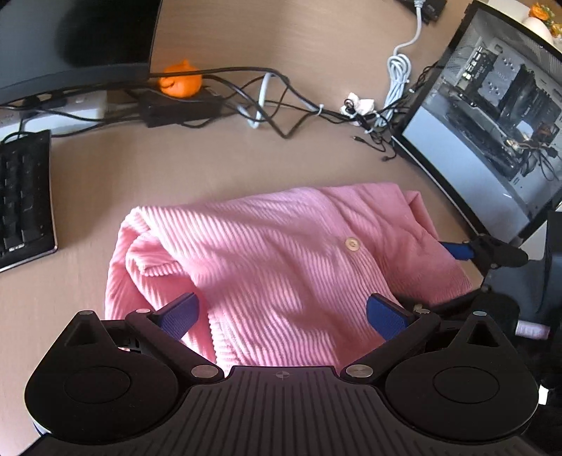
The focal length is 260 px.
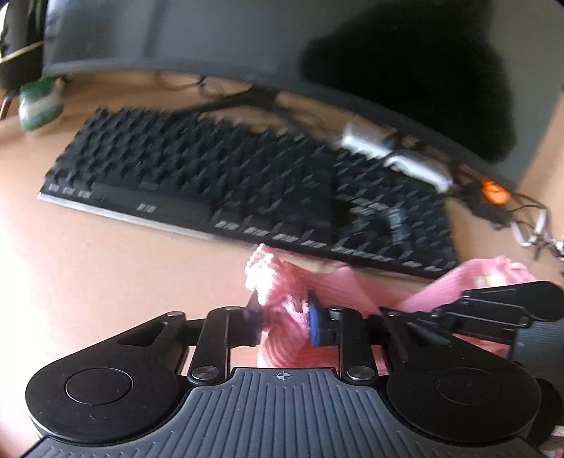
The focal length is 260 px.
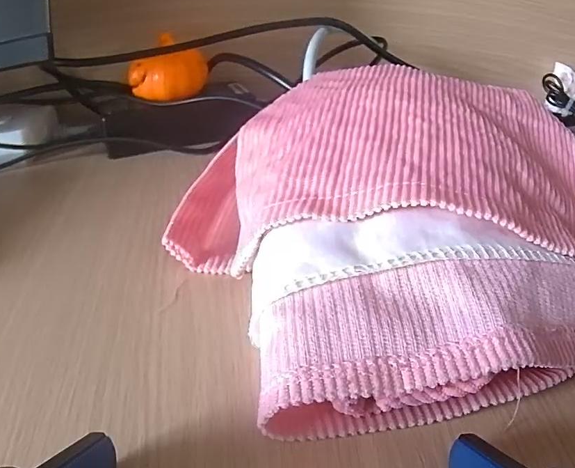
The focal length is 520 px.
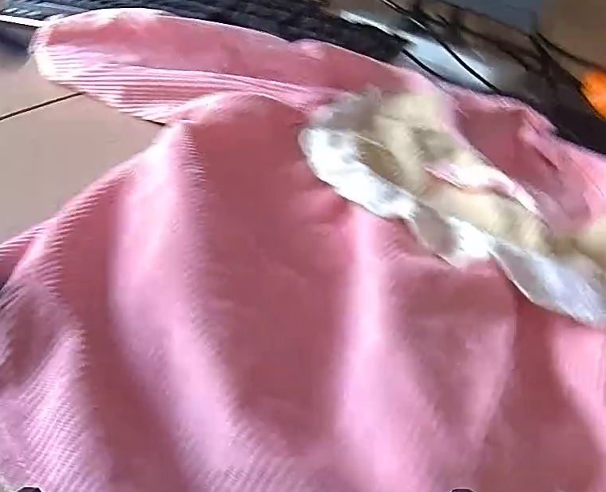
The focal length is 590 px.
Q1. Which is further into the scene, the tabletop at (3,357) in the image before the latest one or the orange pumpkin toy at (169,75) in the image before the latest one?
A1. the orange pumpkin toy

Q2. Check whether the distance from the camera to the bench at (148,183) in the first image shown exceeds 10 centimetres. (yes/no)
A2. yes

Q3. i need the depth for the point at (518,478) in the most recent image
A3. 17.3 centimetres

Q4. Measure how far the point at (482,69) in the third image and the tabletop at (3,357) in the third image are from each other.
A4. 42.2 centimetres

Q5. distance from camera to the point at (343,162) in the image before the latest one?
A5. 20.2 centimetres

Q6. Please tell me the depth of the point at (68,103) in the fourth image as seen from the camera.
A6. 41.3 centimetres

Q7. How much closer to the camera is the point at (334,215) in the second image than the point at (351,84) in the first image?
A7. 23.4 centimetres

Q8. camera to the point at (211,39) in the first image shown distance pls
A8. 28.6 centimetres

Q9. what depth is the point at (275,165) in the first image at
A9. 31.6 centimetres

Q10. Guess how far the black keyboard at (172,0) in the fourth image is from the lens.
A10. 52.3 centimetres

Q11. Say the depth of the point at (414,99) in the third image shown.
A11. 22.8 centimetres

